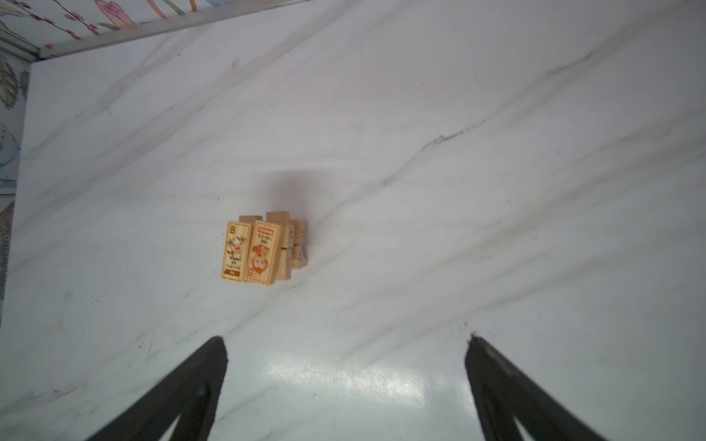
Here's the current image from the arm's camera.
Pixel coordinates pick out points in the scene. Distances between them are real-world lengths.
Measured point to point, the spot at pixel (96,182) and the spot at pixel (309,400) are 51.0 centimetres apart.
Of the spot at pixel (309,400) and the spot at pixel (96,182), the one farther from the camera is the spot at pixel (96,182).
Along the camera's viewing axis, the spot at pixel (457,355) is 28.4 centimetres out.
